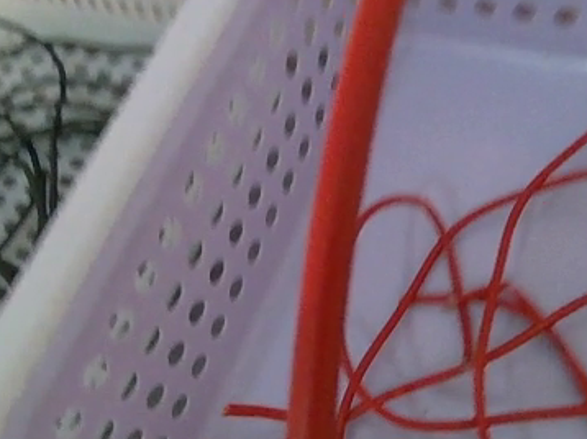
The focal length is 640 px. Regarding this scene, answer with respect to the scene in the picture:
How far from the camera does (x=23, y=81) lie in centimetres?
32.8

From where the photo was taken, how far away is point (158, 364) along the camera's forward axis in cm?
19.3

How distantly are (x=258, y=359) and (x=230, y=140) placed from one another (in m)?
0.08

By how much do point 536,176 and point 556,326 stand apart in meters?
0.05

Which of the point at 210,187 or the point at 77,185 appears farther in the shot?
the point at 210,187

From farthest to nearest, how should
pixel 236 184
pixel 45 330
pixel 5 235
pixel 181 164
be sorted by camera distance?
pixel 5 235, pixel 236 184, pixel 181 164, pixel 45 330

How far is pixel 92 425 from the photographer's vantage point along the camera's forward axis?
0.573 ft

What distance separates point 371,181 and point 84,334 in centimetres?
12.6

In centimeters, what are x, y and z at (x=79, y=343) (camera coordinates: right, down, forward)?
(-5.2, 3.0, 15.6)

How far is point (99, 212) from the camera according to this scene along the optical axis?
0.491 ft

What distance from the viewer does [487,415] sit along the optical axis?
194 mm

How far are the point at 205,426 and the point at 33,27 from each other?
0.781 feet

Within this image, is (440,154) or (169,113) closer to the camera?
(169,113)

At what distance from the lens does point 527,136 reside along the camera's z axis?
23.3 cm

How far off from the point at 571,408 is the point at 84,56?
0.27 metres

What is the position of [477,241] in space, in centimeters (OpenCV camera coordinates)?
(6.4, 0.8, 22.1)

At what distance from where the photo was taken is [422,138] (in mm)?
246

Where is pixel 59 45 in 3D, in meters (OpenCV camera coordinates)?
(-0.119, -0.089, 0.332)

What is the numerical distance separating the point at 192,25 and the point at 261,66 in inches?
1.26

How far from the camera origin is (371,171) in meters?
0.25

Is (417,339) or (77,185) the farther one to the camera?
(417,339)

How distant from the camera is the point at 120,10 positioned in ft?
1.05

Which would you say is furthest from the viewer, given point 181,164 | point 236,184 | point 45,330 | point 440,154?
point 440,154
